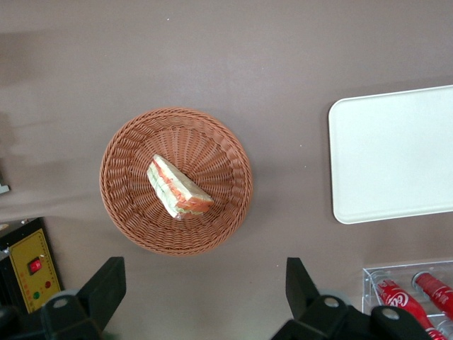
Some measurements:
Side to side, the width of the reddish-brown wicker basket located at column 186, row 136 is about 29 centimetres.
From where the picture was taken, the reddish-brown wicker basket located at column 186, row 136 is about 55 centimetres away.
